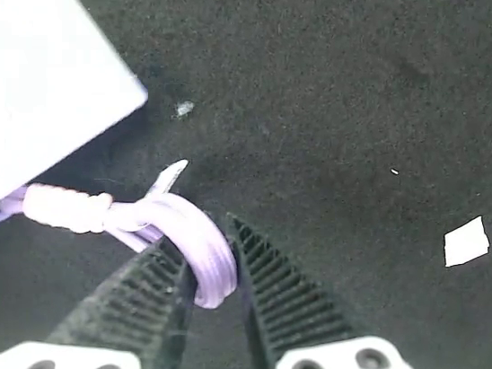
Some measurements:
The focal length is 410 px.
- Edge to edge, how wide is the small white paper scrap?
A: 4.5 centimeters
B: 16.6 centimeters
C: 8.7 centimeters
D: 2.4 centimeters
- D
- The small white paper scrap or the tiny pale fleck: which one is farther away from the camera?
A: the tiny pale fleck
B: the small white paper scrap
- B
